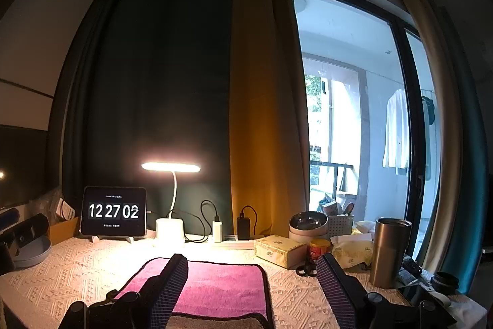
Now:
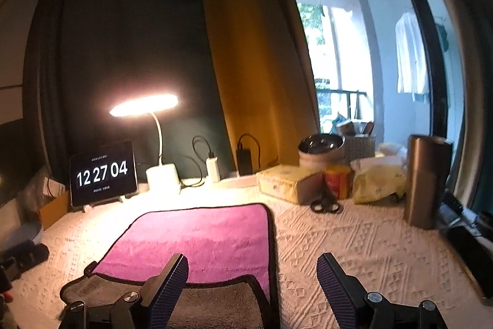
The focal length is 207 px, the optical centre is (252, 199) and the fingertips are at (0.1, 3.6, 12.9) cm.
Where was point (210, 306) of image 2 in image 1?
out of view
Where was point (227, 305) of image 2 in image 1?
out of view
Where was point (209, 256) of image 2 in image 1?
[220, 300]
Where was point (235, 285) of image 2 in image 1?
[245, 319]
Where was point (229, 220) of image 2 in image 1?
[232, 275]
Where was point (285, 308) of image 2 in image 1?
out of view
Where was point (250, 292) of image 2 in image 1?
[257, 323]
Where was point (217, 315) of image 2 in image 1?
out of view
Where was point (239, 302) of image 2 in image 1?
out of view
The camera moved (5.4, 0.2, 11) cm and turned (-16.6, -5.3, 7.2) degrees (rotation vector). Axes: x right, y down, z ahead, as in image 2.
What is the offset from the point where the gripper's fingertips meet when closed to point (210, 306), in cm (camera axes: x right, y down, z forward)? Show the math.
Match in image 1: out of view, so can't triangulate
Depth by eye ≈ 19.7 cm
Right of the camera ≈ -4.5 cm
Down from the camera ≈ 11.5 cm
From the fingertips = (right, down, depth) - fingertips = (-4.5, 11.5, 19.7) - (0.1, 3.6, 12.9) = (-4.6, 7.9, 6.8) cm
Would closing now pinch that exact spot? no
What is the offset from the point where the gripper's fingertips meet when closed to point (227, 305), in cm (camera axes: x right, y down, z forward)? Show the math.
Match in image 1: out of view, so can't triangulate
Depth by eye ≈ 19.5 cm
Right of the camera ≈ -2.6 cm
Down from the camera ≈ 11.2 cm
From the fingertips = (right, down, depth) - fingertips = (-2.6, 11.2, 19.5) - (0.1, 3.6, 12.9) = (-2.7, 7.6, 6.6) cm
Would closing now pinch that exact spot? no
